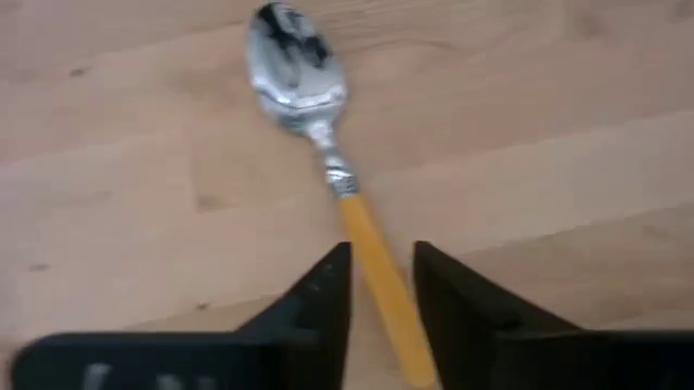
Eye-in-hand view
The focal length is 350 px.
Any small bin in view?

No

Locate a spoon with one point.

324,141

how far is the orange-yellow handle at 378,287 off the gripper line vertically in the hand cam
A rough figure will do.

37 mm down

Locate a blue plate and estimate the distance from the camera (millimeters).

No blue plate in view

